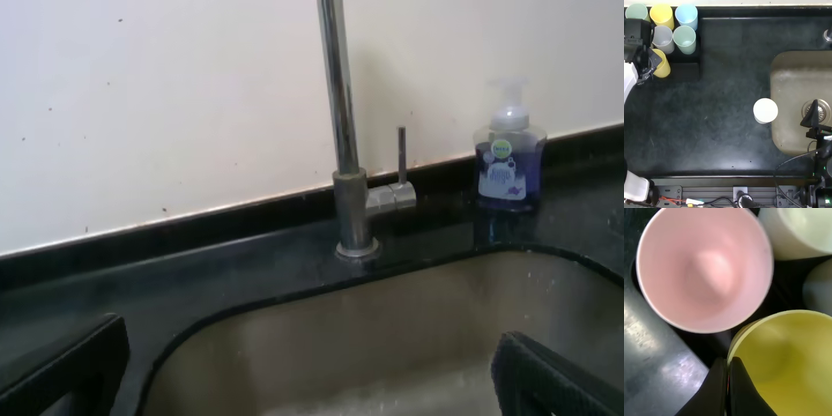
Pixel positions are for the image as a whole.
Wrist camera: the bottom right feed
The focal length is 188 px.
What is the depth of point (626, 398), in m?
0.191
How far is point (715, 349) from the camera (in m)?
0.194
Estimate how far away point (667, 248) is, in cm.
11.7
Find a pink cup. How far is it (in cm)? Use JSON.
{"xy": [705, 268], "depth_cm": 15.9}
